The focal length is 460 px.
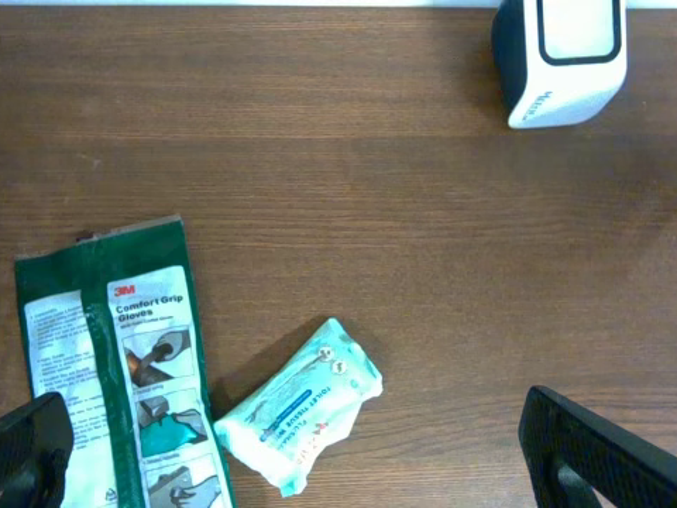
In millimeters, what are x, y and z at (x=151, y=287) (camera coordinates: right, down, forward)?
(-145, 26, 343)

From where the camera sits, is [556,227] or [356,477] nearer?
[356,477]

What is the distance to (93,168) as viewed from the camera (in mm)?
379

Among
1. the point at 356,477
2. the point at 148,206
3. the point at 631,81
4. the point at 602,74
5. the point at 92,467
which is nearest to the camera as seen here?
the point at 92,467

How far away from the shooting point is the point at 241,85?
1.380ft

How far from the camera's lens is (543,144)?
1.472 feet

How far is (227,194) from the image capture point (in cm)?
39.1

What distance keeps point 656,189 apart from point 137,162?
47.8 cm

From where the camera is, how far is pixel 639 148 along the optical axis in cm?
46.3

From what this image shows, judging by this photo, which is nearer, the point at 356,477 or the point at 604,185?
the point at 356,477

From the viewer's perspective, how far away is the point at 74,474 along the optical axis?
307 mm

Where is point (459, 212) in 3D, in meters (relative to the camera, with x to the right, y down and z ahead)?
(0.106, -0.037, 0.418)

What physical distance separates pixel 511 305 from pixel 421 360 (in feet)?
0.306

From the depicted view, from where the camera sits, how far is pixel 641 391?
0.399 meters

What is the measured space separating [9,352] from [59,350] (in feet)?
0.154

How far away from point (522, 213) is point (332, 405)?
9.63 inches

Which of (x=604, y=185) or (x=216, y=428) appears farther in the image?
(x=604, y=185)

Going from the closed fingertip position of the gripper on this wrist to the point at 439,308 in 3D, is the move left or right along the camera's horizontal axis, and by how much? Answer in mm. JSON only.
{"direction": "right", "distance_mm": 93}

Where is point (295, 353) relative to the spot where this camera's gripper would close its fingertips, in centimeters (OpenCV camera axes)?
(-2.6, 4.5, 27.0)

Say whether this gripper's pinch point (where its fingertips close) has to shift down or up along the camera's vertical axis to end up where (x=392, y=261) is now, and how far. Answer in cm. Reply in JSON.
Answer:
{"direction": "up", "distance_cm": 2.7}

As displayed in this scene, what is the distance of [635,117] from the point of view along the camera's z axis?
0.472 meters

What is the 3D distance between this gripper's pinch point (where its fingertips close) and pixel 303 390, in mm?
242

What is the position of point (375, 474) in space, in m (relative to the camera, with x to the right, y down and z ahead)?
(0.028, 0.168, 0.350)

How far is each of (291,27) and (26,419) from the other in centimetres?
44.7

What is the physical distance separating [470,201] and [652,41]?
28.0 cm

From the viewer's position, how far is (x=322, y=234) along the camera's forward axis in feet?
1.293

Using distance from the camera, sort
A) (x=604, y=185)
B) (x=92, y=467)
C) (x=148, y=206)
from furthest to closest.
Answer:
(x=604, y=185)
(x=148, y=206)
(x=92, y=467)
